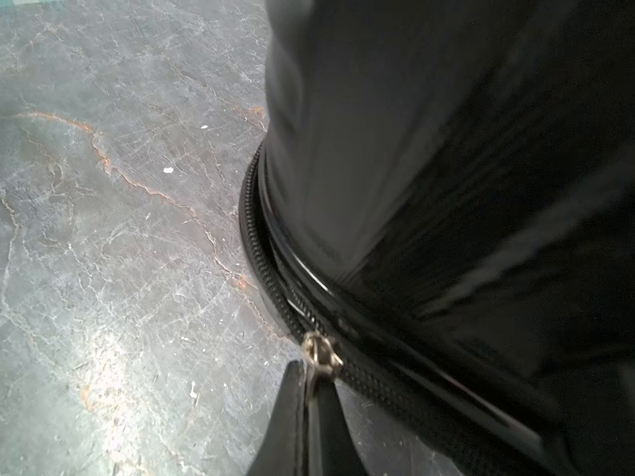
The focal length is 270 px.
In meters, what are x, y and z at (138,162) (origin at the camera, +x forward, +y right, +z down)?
(0.233, -0.162, -0.064)

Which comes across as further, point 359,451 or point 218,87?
point 218,87

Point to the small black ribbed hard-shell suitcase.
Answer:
(465, 164)

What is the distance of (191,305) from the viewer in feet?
0.594

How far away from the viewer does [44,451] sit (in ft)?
0.444

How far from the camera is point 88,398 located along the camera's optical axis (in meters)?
0.148

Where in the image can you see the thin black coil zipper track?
(254, 255)

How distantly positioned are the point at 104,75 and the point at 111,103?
0.166 feet

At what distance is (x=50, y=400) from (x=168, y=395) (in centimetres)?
6.3

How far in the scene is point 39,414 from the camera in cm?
14.1

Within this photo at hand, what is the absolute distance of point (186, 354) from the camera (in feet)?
0.547

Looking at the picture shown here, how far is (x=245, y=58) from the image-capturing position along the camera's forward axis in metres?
0.335

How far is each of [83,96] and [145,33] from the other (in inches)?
5.33

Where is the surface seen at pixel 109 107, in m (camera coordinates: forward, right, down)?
(0.261, -0.214, -0.125)

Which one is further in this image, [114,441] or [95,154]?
[95,154]

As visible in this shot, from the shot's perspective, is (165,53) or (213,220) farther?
(165,53)

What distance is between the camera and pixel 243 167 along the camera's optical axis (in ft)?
0.810

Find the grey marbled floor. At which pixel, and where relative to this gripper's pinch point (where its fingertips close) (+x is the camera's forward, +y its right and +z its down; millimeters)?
[94,246], offset (94, -162, -43)

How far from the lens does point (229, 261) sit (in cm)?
20.1

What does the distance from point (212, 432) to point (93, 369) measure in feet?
0.262
